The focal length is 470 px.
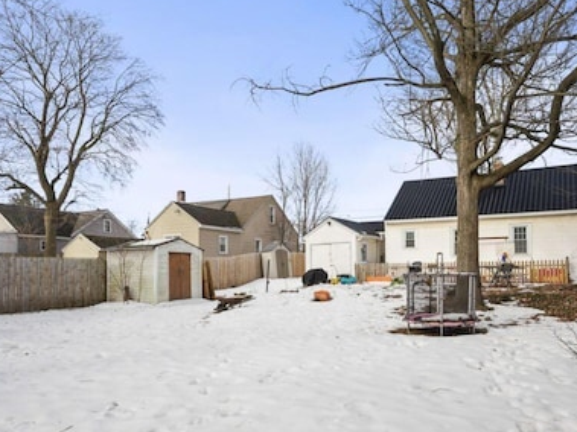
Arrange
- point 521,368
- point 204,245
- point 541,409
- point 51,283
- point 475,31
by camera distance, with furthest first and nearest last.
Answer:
point 204,245
point 51,283
point 475,31
point 521,368
point 541,409

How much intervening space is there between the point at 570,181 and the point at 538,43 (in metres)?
18.4

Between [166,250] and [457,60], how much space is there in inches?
452

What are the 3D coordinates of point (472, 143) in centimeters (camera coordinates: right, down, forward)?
(413, -160, 1058)

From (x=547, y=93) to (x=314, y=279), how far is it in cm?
1572

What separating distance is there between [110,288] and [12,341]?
8.99 meters

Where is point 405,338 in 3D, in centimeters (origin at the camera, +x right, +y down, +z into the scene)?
(198, 208, 784)

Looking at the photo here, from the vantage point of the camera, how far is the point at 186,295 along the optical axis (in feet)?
58.9

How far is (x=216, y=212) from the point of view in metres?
36.5

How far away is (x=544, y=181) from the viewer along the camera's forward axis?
23274mm

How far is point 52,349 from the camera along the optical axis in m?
7.55

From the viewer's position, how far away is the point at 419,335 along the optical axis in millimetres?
8168

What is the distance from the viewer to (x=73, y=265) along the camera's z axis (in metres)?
15.8

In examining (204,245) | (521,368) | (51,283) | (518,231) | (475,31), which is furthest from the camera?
(204,245)

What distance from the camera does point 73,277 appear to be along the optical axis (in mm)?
15763

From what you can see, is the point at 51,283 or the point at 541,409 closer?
the point at 541,409

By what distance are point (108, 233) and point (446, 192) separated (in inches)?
1144

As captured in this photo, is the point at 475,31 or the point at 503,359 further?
the point at 475,31

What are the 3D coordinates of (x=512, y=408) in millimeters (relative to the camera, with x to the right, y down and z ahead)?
(2031, 1755, 4179)

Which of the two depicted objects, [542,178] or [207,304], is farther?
[542,178]

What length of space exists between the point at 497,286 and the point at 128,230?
34618 millimetres

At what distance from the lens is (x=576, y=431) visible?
3620 millimetres

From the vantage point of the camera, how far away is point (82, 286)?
16058 millimetres
